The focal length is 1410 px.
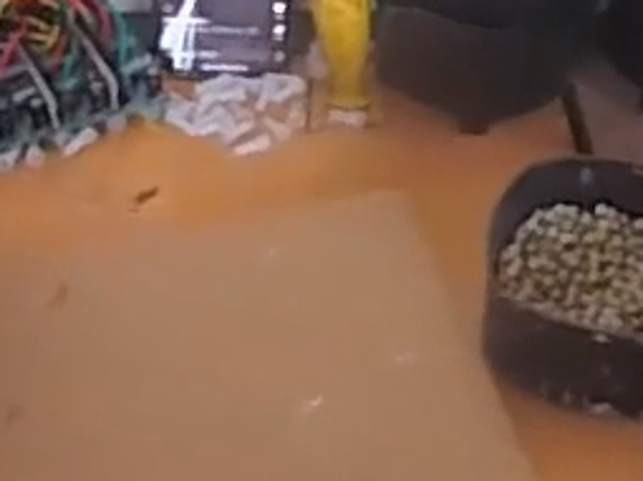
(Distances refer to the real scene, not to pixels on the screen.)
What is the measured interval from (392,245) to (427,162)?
75mm

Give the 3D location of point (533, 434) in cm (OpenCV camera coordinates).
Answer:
(9.0, 8.2, 59.4)

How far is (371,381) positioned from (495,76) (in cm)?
22.7

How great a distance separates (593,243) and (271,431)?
0.182m

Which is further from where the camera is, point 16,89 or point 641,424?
point 16,89

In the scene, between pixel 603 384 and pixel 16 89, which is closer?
pixel 603 384

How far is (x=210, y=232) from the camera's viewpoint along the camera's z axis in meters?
0.710

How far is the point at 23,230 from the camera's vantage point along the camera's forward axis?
70.3 centimetres

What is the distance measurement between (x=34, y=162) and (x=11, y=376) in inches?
6.56

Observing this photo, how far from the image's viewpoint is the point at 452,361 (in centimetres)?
62.6

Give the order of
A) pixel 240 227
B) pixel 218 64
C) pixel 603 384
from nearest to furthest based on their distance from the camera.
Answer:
pixel 603 384, pixel 240 227, pixel 218 64

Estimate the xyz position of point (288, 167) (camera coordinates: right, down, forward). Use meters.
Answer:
(-0.017, -0.039, 0.750)

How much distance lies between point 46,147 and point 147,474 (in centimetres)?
23.5

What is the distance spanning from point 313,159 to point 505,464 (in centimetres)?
23.3

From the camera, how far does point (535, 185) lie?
0.660 metres

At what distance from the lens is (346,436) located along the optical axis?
59.6cm

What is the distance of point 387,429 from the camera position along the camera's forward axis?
23.52 inches

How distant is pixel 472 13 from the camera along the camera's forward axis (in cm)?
75.0

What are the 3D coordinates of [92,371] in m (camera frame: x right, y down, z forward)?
(-0.101, 0.058, 0.628)

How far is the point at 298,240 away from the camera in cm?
70.1

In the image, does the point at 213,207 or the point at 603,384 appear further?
the point at 213,207

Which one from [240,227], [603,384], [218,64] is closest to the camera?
[603,384]

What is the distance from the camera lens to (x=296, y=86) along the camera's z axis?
80.1 centimetres
